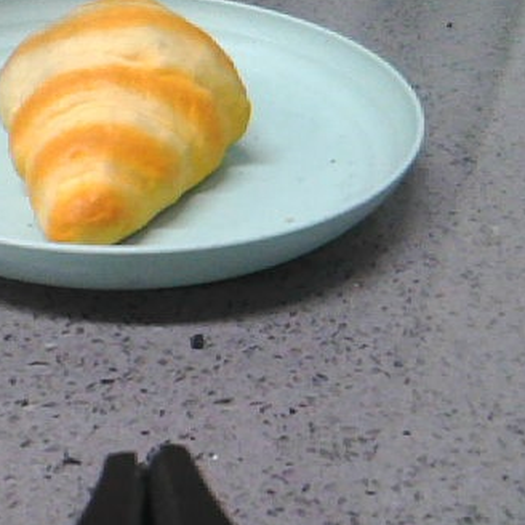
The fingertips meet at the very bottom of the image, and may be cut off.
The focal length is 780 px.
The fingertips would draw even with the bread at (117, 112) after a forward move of thirteen centimetres.
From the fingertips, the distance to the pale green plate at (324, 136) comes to twenty centimetres.
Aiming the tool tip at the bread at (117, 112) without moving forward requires one centimetre to the left and four centimetres up.
